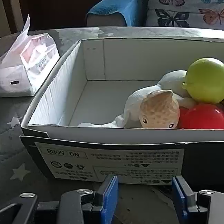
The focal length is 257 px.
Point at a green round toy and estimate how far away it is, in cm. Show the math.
Location: (207, 80)
Opposite edges: (209, 103), (215, 58)
Apparent size = √((215 − 209)² + (103 − 58)²) = 45 px
Actual size ≈ 4.7 cm
Distance from the camera = focal length × actual size / apparent size = 257 × 4.7 / 45 = 26.8 cm
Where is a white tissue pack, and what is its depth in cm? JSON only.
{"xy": [23, 69], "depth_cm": 33.3}
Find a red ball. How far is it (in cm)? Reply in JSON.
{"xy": [203, 118], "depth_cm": 23.7}
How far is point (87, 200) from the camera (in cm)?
10.6
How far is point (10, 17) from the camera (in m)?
2.083
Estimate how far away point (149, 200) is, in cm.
22.2
